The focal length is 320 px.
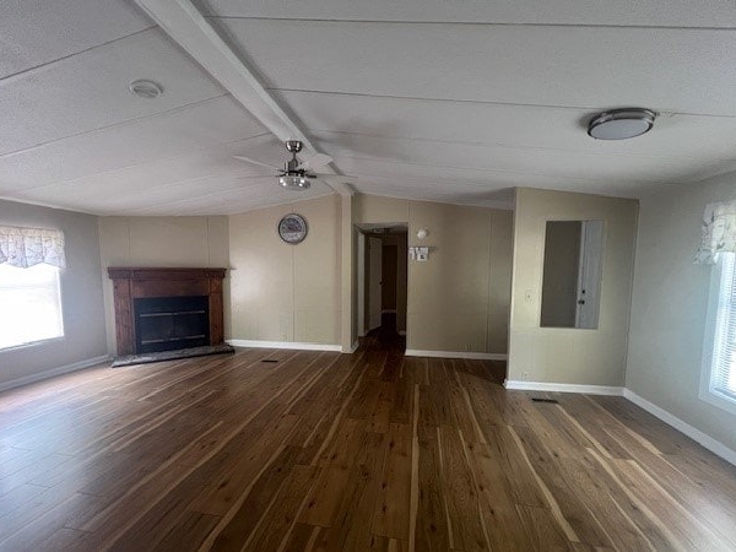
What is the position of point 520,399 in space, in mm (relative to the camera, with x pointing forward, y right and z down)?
(3602, 1706, 1379)

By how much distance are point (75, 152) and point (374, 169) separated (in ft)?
9.00

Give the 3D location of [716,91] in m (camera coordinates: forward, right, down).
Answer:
(1.56, 1.67, -0.88)

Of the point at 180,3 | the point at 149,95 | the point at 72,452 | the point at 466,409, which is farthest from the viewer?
the point at 466,409

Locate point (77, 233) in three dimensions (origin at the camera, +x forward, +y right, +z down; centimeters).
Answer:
(452, -428, -63)

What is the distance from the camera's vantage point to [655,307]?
335 centimetres

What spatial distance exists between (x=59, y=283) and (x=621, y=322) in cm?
725

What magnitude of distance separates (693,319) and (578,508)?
6.97 ft

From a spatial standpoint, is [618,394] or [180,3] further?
[618,394]

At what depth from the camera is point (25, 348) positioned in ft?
12.5

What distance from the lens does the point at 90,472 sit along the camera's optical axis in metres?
2.19

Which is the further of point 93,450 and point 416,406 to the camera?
point 416,406

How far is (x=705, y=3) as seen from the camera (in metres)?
1.09

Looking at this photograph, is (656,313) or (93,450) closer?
(93,450)

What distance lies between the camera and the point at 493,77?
1630 millimetres

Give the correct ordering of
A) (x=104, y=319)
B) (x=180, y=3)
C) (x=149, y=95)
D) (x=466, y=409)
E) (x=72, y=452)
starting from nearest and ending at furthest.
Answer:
(x=180, y=3) < (x=149, y=95) < (x=72, y=452) < (x=466, y=409) < (x=104, y=319)

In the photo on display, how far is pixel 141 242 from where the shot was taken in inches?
200

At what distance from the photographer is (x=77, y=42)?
1.43 meters

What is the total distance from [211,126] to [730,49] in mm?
2907

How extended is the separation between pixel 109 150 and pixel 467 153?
120 inches

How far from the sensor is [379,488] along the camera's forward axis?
2101 millimetres

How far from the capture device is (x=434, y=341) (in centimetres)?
514

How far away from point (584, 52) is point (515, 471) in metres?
2.56
